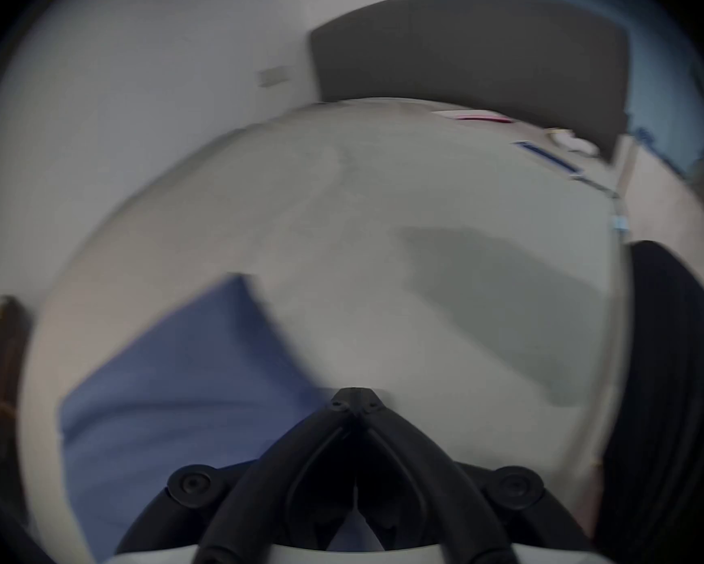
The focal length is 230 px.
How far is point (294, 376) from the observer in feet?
0.444

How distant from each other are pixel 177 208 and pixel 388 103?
833 mm

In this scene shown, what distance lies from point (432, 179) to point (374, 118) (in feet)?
1.470

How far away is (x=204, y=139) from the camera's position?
0.899 meters

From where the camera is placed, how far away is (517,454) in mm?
83

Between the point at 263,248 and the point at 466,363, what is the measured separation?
206 millimetres

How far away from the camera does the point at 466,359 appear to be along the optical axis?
0.416 feet

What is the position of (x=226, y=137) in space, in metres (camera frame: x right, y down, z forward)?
(-0.611, -0.707, 0.874)

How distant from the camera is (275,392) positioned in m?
0.129

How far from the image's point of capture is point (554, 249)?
6.74 inches

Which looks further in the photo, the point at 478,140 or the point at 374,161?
the point at 478,140

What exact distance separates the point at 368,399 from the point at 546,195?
0.343 m

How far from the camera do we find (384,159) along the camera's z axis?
12.89 inches

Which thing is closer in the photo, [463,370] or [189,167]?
[463,370]

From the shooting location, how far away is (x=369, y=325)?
153mm

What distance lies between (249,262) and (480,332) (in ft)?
0.683

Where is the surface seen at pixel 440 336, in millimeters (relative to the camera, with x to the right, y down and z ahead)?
(57, 35, 139)

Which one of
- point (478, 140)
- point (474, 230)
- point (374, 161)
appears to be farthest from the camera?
point (478, 140)

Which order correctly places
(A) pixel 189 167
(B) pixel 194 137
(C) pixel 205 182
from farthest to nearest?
(B) pixel 194 137, (A) pixel 189 167, (C) pixel 205 182

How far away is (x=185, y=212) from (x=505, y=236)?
0.488m

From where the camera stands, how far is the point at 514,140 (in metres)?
0.366

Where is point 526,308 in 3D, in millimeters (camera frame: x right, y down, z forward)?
(131, 19, 140)

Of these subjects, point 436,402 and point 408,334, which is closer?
point 436,402
